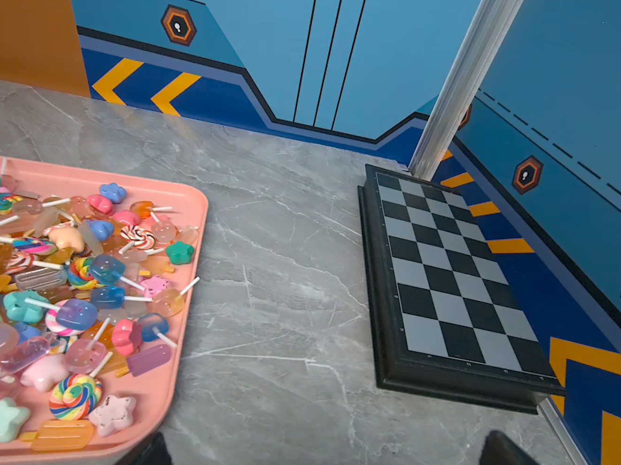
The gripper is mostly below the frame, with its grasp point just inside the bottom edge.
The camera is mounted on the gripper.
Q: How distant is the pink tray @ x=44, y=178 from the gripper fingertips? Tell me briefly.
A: My estimate: 15.6 inches.
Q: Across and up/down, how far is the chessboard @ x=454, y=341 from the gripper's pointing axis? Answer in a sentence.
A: You'd move 4.4 inches to the right and 3.4 inches down.
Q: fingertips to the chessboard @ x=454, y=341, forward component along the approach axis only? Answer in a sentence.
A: The chessboard @ x=454, y=341 is 6.2 inches ahead.
